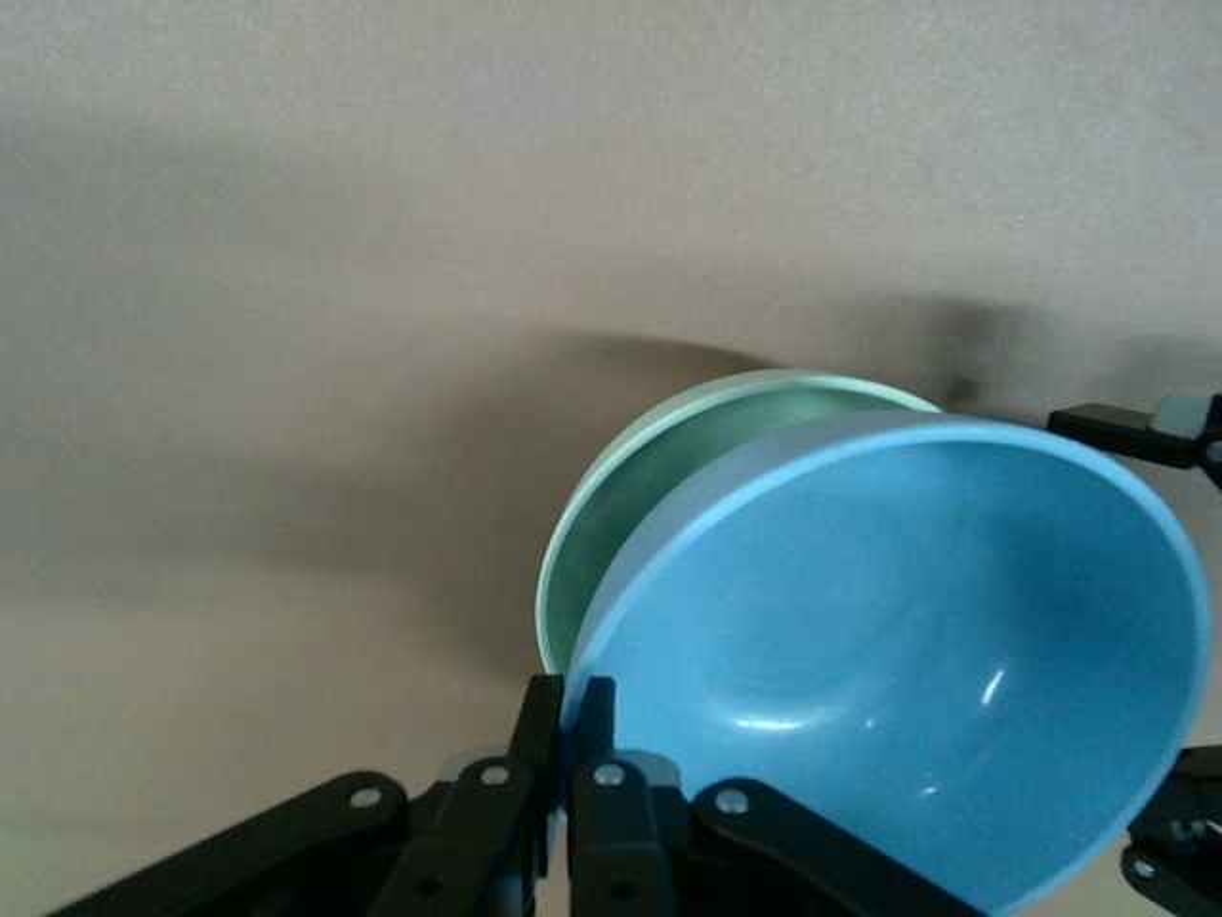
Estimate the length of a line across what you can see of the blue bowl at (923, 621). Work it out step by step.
Actual size: about 12.3 cm
Edge pixels: (641, 524), (1185, 738)
Size in the image = sqrt((1185 - 641)^2 + (738 - 524)^2) = 585 px
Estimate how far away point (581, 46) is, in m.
0.192
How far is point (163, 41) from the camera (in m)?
0.186
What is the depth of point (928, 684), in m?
0.194
